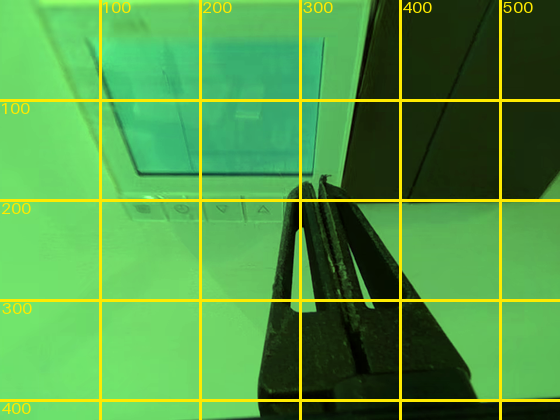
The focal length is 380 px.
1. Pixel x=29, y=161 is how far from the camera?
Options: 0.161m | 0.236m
0.161m
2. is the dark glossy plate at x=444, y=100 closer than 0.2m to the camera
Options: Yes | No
Yes
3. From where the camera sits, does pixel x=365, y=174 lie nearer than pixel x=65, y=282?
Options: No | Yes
Yes
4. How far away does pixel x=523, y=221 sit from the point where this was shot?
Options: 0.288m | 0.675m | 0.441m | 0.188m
0.188m
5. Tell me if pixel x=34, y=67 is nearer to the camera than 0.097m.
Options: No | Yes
No
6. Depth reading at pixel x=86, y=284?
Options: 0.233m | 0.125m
0.233m
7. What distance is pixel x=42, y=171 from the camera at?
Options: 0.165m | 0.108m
0.165m
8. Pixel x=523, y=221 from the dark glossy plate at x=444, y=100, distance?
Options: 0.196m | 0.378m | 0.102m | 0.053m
0.102m
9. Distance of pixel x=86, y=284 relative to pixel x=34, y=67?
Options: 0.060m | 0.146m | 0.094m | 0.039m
0.146m
